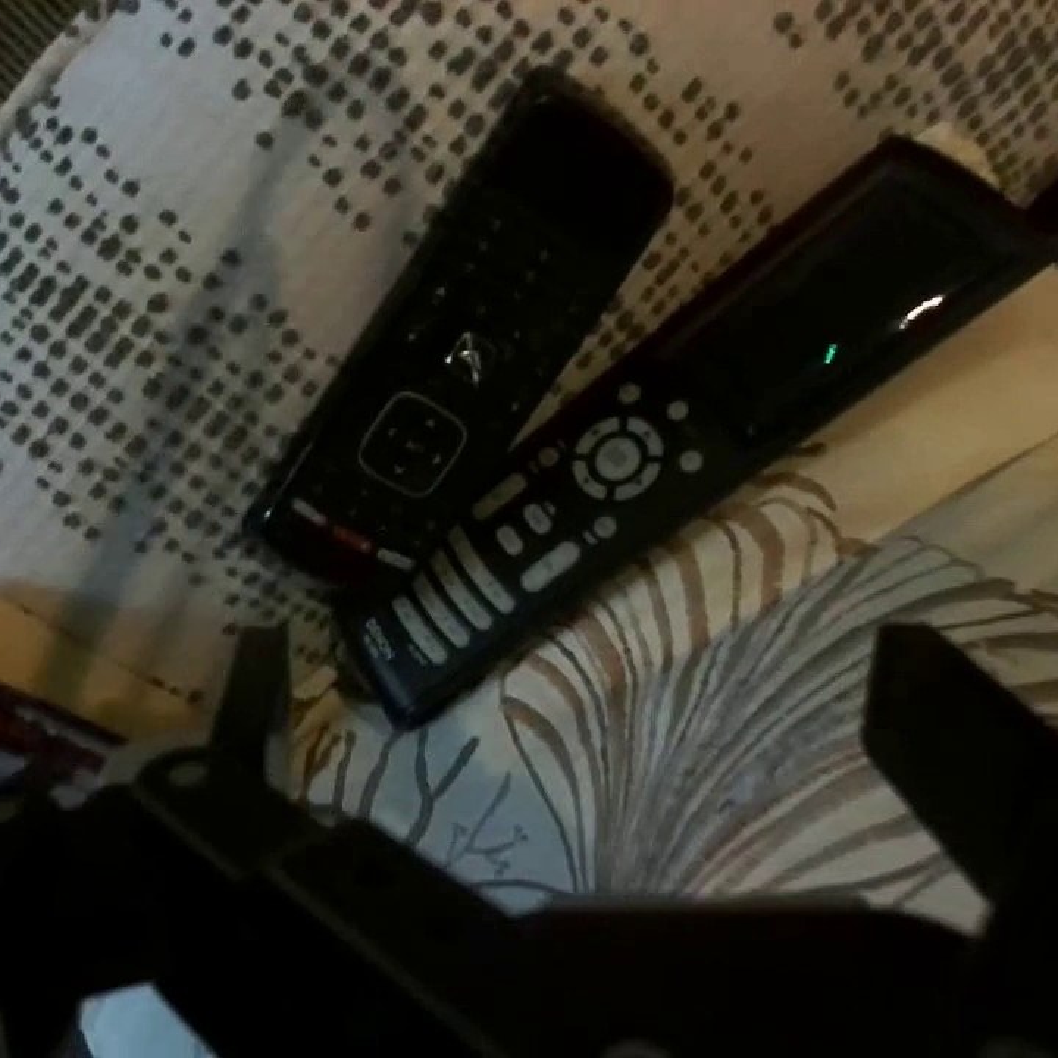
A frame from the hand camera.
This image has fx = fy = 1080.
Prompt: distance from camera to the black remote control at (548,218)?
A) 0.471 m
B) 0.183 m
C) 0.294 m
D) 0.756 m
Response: C

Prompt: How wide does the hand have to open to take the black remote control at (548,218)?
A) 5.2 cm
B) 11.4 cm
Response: A

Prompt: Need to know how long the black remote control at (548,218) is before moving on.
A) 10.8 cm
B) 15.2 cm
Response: B

